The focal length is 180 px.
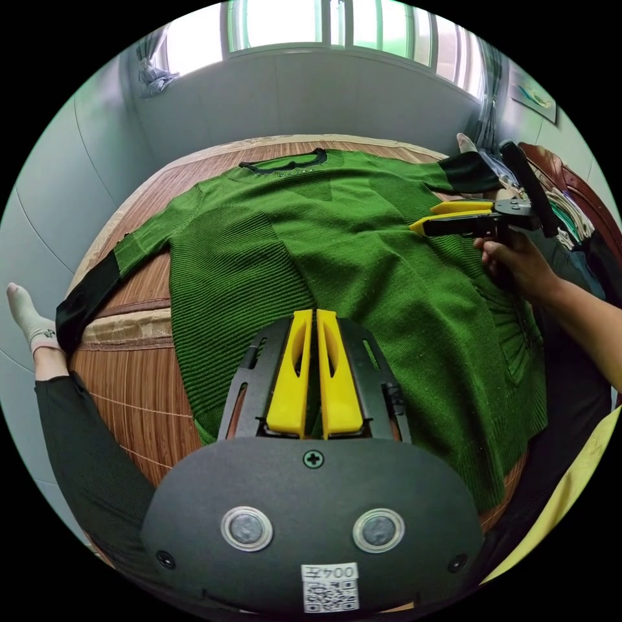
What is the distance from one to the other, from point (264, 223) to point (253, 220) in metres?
0.020

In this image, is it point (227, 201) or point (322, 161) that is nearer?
point (227, 201)

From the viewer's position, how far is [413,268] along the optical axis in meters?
0.199

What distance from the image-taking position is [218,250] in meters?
0.217

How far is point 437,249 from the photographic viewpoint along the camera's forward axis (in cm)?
21.8

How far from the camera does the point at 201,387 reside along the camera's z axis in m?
0.144

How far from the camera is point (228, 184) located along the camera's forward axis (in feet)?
1.032

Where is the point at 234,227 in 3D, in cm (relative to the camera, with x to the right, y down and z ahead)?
(-11.8, -13.4, 23.7)

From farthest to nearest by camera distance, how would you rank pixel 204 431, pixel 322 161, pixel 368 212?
1. pixel 322 161
2. pixel 368 212
3. pixel 204 431

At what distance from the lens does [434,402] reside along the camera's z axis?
5.18 inches

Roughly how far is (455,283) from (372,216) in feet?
0.504

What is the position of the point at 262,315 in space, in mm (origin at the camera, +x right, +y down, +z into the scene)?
(-49, -2, 173)

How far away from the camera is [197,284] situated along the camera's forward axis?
0.632 feet

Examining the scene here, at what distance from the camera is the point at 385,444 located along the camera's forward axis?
4.9 centimetres

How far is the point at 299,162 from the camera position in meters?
0.348

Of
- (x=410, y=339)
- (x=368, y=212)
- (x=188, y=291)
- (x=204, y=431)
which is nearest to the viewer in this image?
(x=204, y=431)

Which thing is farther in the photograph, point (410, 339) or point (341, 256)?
point (341, 256)

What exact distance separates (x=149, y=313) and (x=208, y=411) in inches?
6.27

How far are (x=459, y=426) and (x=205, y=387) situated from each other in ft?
0.796

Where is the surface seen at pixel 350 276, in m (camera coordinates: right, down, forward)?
(0.039, -0.043, 0.187)

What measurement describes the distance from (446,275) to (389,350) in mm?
141

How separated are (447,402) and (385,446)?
0.134m

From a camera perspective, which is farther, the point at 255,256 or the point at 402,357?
the point at 255,256
